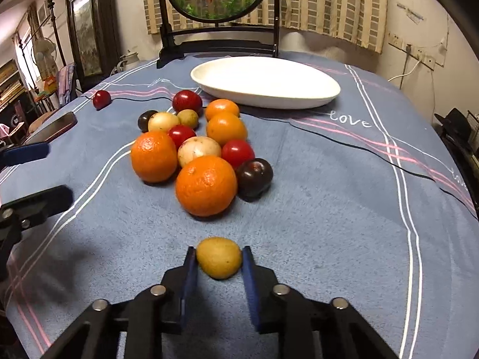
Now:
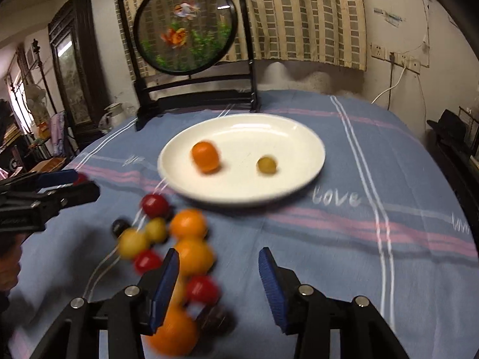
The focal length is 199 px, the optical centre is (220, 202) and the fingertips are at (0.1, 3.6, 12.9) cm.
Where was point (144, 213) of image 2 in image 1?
[174, 110]
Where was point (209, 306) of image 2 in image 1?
[246, 161]
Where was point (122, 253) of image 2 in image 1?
[154, 128]
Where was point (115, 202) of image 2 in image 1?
[142, 107]
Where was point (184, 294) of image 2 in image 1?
[222, 152]
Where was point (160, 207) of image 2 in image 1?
[192, 100]
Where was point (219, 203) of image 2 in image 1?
[248, 103]
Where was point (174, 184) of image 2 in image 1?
[206, 86]
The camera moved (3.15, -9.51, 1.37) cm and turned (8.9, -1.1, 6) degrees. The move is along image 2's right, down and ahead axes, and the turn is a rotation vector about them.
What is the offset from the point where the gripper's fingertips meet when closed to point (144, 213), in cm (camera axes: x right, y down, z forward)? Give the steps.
Same point in image 1: (174, 110)
Lens distortion: too large to triangulate
Estimated depth ≈ 23.3 cm
Right of the camera ≈ -9.4 cm
Down from the camera ≈ 1.4 cm
Offset = (right, down, depth) - fingertips = (-9.4, 1.4, 23.3) - (0.1, 3.6, 12.9) = (-9.5, -2.2, 10.4) cm
Between the fingers? no
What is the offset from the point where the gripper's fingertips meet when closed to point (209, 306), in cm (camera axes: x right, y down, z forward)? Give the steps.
Same point in image 1: (246, 161)
Lens distortion: too large to triangulate
Estimated depth ≈ 14.2 cm
Right of the camera ≈ -0.9 cm
Down from the camera ≈ 8.3 cm
Offset = (right, down, depth) - fingertips = (-0.9, 8.3, 14.2) - (0.1, 3.6, 12.9) = (-1.0, 4.7, 1.3) cm
Between the fingers? no
